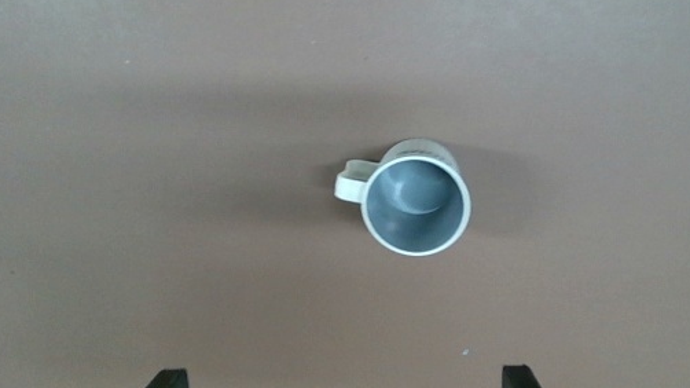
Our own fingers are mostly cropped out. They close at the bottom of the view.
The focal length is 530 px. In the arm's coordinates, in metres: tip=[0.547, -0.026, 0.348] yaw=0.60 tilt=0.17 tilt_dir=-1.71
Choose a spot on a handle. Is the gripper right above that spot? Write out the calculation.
Handle: pixel (353, 178)
Spot straight below the gripper: (409, 159)
Gap right in the image ~ -0.043 m
Gap up in the image ~ -0.007 m
Image right, in the arm's axes = (cos(yaw), sin(yaw)) = (cos(0.60), sin(0.60)) = (0.825, 0.565)
Image up, in the arm's axes = (-sin(yaw), cos(yaw)) = (-0.565, 0.825)
Move = gap right * image right + gap up * image up = -0.043 * (0.825, 0.565) + (-0.007) * (-0.565, 0.825) = (-0.032, -0.030) m
Target = tip + move = (0.547, -0.026) + (-0.032, -0.030) = (0.515, -0.056) m
Distance to move = sqrt((-0.032)**2 + (-0.030)**2) = 0.044 m
Lined up (within 0.02 m)? 0.044 >= 0.02, so no
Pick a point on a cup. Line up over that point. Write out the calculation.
Cup: pixel (414, 198)
Spot straight below the gripper: (409, 159)
Gap right in the image ~ 0.005 m
Gap up in the image ~ -0.037 m
Image right, in the arm's axes = (cos(yaw), sin(yaw)) = (cos(0.60), sin(0.60)) = (0.825, 0.565)
Image up, in the arm's axes = (-sin(yaw), cos(yaw)) = (-0.565, 0.825)
Move = gap right * image right + gap up * image up = 0.005 * (0.825, 0.565) + (-0.037) * (-0.565, 0.825) = (0.025, -0.028) m
Target = tip + move = (0.547, -0.026) + (0.025, -0.028) = (0.572, -0.054) m
Distance to move = sqrt(0.025**2 + (-0.028)**2) = 0.038 m
Lined up before moving (within 0.02 m)? 0.038 >= 0.02, so no
